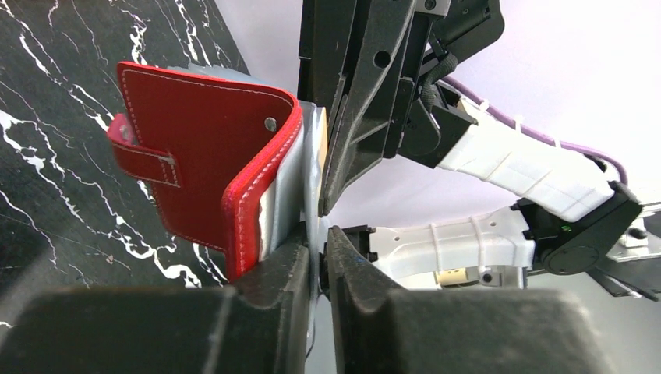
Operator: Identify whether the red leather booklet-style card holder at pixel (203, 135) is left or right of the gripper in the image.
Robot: Left.
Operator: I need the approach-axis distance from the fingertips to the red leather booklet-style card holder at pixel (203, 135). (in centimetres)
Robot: 2.9 centimetres.
